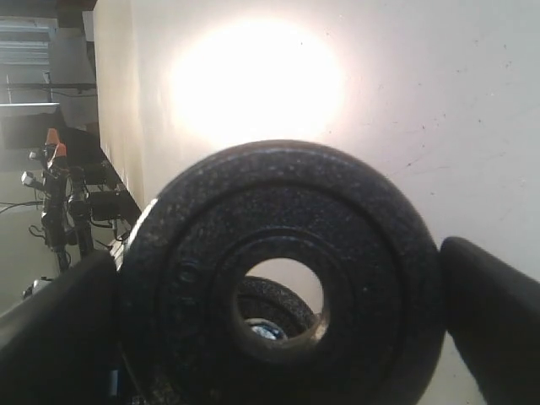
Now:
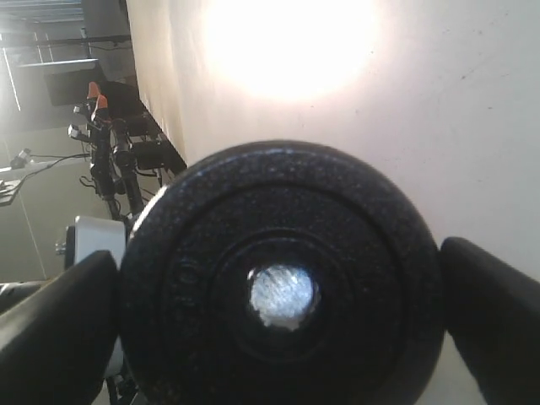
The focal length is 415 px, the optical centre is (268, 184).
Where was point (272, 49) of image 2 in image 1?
[237, 110]
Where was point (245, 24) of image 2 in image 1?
[212, 85]
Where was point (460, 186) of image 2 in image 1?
hidden
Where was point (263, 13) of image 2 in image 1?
[231, 77]
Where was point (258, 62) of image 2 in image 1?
[224, 121]
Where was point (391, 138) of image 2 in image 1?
hidden
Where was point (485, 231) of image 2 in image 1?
hidden
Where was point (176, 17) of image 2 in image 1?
[145, 71]
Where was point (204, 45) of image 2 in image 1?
[171, 100]
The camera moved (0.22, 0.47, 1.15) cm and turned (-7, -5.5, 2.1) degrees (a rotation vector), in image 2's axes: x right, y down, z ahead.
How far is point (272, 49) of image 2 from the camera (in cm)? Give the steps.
Match in image 1: (237, 110)
Lens distortion: small
Without the rotation = (237, 110) rotated by (7, 5.5, -2.1) degrees = (273, 57)
Disparity in y = 57 − 49 = 8 px, too small to triangulate
Estimated depth ≈ 43.0 cm
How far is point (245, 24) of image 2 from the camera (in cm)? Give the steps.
Match in image 1: (212, 85)
Lens distortion: small
Without the rotation = (212, 85) rotated by (7, 5.5, -2.1) degrees = (246, 32)
Disparity in y = 32 − 24 = 8 px, too small to triangulate
Estimated depth ≈ 49.9 cm
